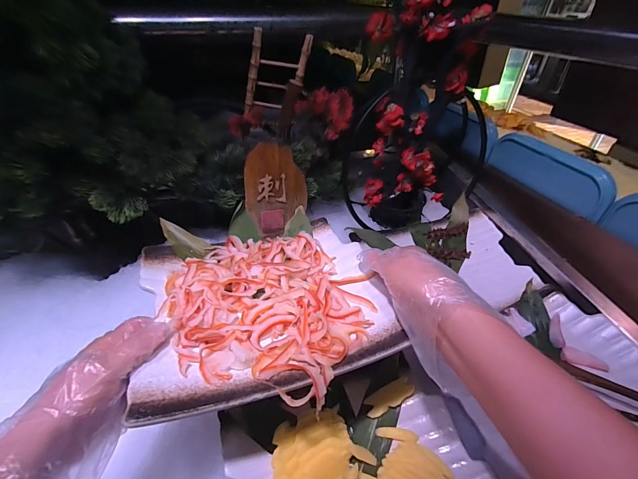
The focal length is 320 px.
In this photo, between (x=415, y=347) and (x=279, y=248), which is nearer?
(x=415, y=347)

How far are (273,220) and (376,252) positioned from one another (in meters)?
0.242

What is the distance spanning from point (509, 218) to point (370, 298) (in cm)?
39.4

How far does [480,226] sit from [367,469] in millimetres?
462

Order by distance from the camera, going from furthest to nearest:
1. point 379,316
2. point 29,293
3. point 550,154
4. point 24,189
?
point 550,154
point 29,293
point 24,189
point 379,316

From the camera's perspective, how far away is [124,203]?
1.479 feet

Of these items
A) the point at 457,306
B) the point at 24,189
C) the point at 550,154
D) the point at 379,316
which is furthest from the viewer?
the point at 550,154

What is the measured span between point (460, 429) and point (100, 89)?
60.5cm

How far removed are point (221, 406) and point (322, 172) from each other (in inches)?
17.19

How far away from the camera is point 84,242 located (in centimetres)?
52.5

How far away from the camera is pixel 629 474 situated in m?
0.187

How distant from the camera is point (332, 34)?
1.304m

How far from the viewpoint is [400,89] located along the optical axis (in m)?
0.522

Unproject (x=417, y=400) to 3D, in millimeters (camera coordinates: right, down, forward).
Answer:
(124, 202, 403)

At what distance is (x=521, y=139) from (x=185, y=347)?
0.697 metres

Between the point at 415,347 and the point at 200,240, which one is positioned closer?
the point at 415,347

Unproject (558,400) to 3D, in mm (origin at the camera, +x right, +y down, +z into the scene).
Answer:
(163, 110, 219)

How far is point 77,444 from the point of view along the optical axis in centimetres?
23.3

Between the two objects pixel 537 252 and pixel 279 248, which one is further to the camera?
pixel 537 252

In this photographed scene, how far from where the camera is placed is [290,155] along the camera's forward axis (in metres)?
0.490

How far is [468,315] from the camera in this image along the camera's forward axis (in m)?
0.262

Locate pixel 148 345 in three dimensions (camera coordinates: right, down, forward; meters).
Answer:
(-0.147, 0.092, 0.276)

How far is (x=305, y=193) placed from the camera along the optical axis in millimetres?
541
